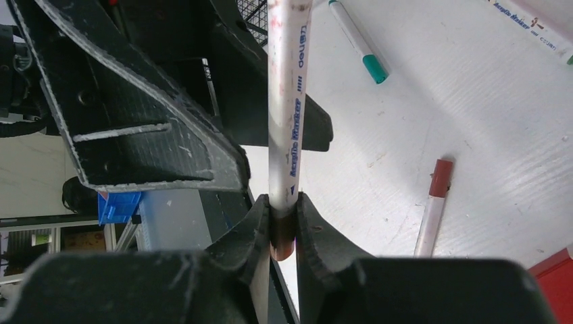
**How much farther into the scene does the surface at 407,105 lie than the surface at 552,109, in m?**
by 0.07 metres

**Work out how far the surface at 329,65 is from the camera's viewpoint. Report lengths in m.**
I'd estimate 0.34 metres.

**Find the distance between the surface at 338,188 and the camera. Report lengths in m.**
Close to 0.32 metres.

